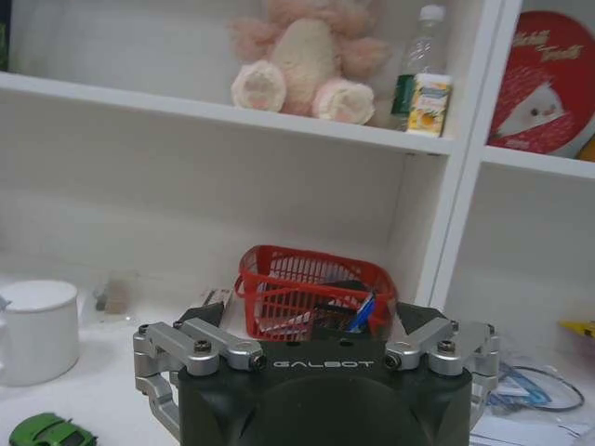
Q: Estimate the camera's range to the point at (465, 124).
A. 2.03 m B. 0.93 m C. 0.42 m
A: C
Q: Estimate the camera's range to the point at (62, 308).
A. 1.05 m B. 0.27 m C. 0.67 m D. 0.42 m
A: D
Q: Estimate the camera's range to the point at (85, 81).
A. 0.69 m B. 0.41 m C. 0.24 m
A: A
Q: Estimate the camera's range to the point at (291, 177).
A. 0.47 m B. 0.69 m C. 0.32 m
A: B
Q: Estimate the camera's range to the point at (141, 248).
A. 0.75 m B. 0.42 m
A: A
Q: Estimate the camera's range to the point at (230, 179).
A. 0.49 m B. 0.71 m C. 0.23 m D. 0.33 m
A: B
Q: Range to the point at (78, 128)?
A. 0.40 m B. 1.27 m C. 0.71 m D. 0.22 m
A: C
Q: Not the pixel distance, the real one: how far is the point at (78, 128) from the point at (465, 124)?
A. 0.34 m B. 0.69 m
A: B
